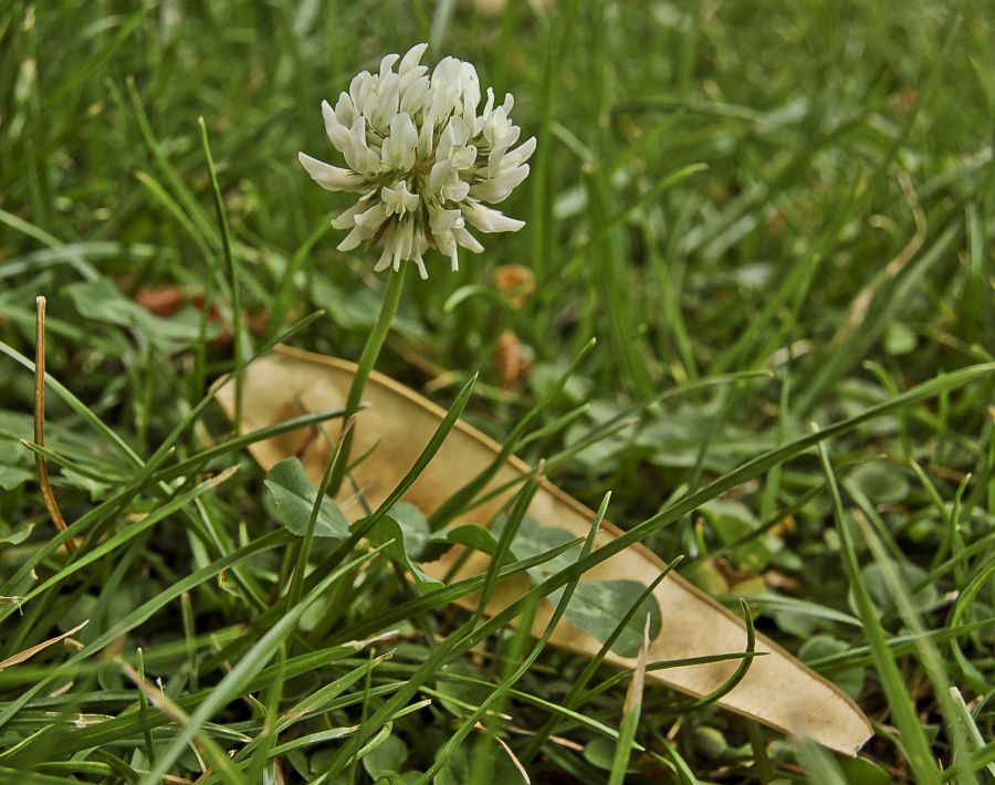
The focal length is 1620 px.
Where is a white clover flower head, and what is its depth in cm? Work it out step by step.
Pixel: (421, 158)
Edges: (404, 56), (426, 275)
Size in pixels = sqrt((426 - 404)**2 + (275 - 56)**2) = 220 px
True size ~ 1.8 cm
Distance from the camera = focal length * true size / size in pixels = 1620 * 1.8 / 220 = 13.3 cm
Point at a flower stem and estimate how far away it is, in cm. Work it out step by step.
Pixel: (368, 366)
Edges: (331, 492), (401, 264)
Size in pixels = sqrt((401 - 331)**2 + (492 - 264)**2) = 239 px
True size ~ 2.2 cm
Distance from the camera = focal length * true size / size in pixels = 1620 * 2.2 / 239 = 14.9 cm
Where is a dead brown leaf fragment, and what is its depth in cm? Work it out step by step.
Pixel: (550, 505)
Edges: (249, 368), (863, 740)
Size in pixels = sqrt((863 - 249)**2 + (740 - 368)**2) = 718 px
True size ~ 7.1 cm
Distance from the camera = focal length * true size / size in pixels = 1620 * 7.1 / 718 = 16.0 cm
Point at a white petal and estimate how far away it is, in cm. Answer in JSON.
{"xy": [330, 175], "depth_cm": 13.5}
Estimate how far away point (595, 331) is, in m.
0.202
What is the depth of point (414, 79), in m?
0.133
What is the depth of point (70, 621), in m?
0.150
